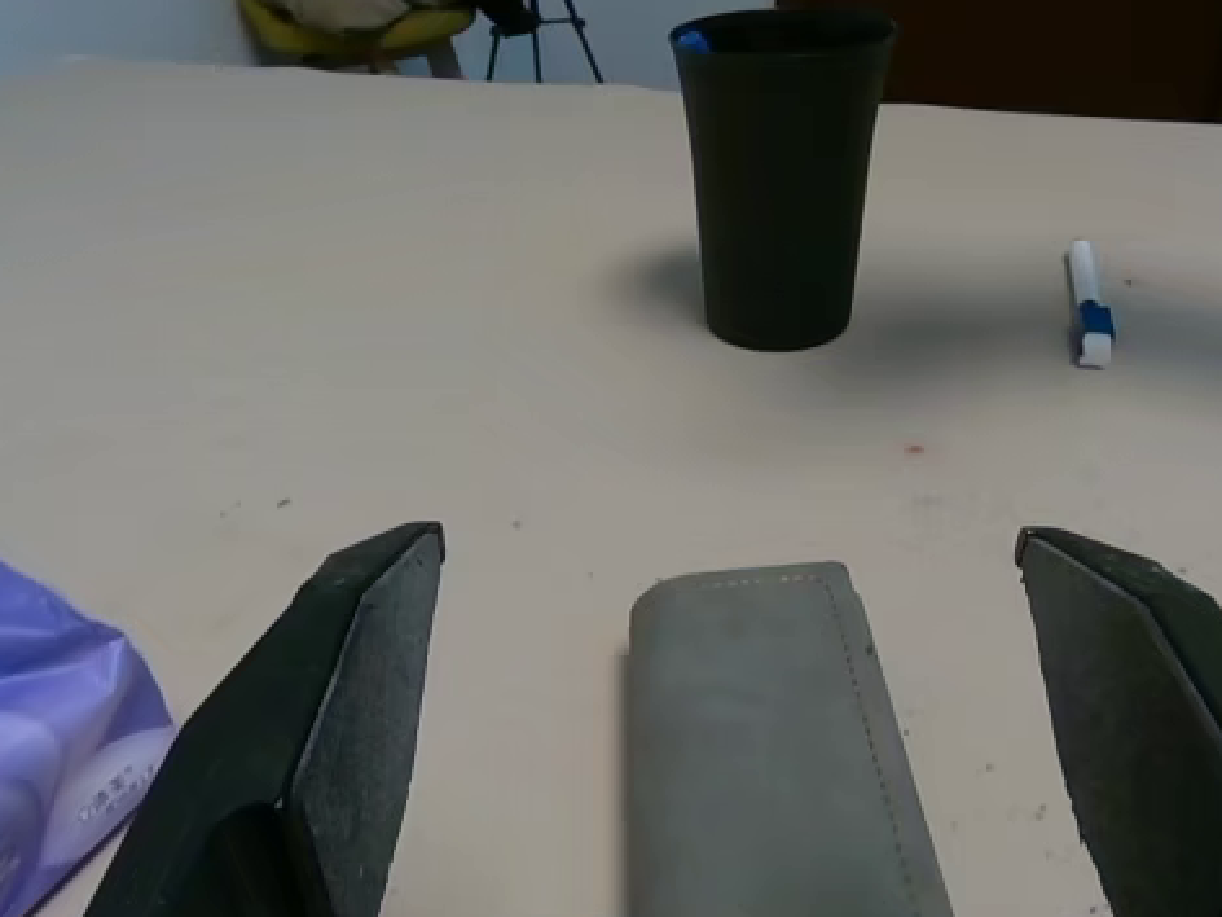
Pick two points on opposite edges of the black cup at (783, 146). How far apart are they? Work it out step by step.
Physical span ≈ 13.0 cm
Endpoints: (783, 11), (783, 348)
Span in pixels = 348 - 11 = 337 px
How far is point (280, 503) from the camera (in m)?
0.33
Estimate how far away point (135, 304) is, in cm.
48.0
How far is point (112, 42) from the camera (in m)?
1.49
